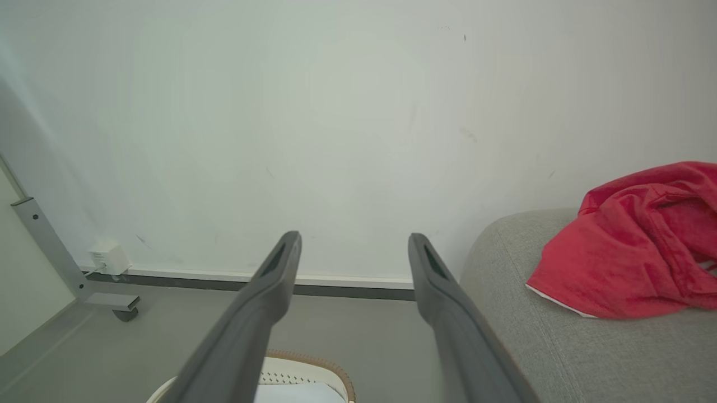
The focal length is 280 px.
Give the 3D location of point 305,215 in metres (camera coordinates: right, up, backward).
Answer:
(-0.124, 0.022, -0.664)

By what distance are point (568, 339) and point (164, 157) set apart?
81.9cm

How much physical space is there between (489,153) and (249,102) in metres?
0.487

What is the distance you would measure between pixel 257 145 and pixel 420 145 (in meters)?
0.347

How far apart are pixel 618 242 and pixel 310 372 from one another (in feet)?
1.512

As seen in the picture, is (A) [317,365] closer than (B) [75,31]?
Yes

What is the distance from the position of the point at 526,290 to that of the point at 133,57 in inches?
32.33

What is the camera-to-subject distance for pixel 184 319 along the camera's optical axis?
753mm

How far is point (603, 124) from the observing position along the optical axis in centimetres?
46.1

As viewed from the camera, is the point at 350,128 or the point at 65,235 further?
the point at 65,235

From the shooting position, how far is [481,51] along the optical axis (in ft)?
1.454

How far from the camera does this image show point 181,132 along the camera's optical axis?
0.611m

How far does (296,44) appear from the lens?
1.599ft

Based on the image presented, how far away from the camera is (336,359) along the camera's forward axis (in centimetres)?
60.8

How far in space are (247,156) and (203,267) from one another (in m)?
0.407

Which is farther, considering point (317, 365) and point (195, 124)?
point (195, 124)

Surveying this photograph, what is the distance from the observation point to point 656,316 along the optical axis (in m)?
0.223

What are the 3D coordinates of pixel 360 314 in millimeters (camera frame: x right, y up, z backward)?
(10, -234, -709)

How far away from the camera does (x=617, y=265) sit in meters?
0.238

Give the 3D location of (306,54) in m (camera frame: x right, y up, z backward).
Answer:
(-0.091, 0.312, -0.492)

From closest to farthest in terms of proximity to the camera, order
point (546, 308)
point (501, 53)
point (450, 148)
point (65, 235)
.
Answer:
point (546, 308), point (501, 53), point (450, 148), point (65, 235)

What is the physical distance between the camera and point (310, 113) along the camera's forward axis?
543mm

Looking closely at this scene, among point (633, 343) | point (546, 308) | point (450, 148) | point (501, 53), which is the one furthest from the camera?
point (450, 148)
